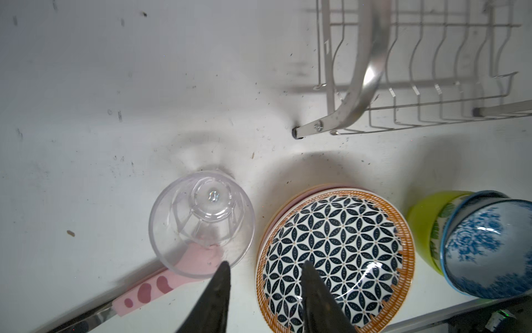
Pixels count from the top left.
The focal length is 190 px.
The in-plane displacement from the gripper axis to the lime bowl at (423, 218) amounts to 21.7 cm to the right and 9.0 cm down.
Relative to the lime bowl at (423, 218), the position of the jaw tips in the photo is lower.
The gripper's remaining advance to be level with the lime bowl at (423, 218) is 13.0 cm.
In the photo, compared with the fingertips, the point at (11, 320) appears lower.
